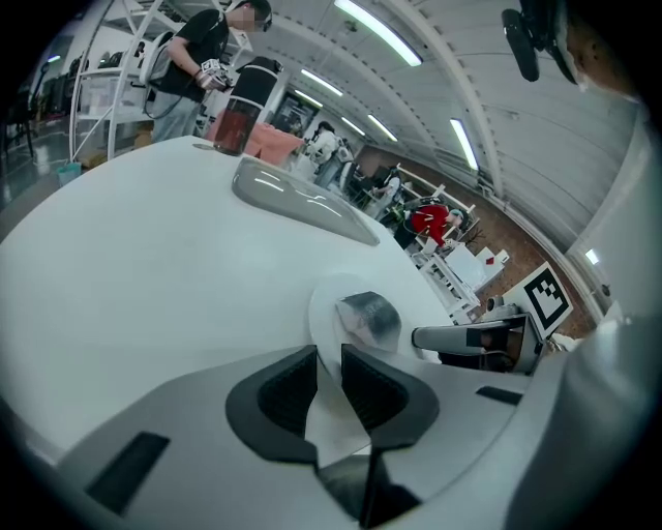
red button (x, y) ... No red button in this image.
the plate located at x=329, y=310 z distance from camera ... 14.2 cm.
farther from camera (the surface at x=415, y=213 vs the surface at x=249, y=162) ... The surface at x=415, y=213.
